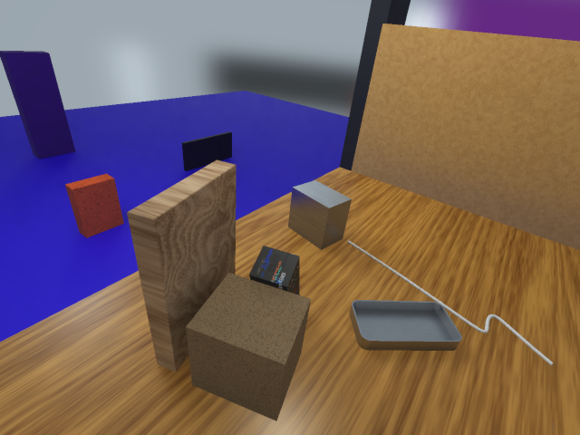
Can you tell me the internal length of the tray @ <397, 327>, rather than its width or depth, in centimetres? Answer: 14.3
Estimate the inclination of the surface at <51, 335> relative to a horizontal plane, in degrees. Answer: 0
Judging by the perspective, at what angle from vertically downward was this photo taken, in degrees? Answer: 59
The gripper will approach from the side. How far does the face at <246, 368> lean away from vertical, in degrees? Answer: 0
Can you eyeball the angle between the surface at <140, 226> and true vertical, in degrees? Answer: 0
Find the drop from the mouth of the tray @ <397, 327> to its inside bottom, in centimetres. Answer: 1.7
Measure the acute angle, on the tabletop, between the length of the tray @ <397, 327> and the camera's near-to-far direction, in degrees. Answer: 83
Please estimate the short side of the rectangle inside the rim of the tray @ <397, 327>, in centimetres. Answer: 6.9
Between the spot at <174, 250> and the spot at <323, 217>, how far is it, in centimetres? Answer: 33.2
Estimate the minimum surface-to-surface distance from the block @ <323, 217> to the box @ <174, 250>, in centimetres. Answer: 19.9
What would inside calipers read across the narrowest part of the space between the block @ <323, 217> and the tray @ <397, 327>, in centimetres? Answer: 15.3
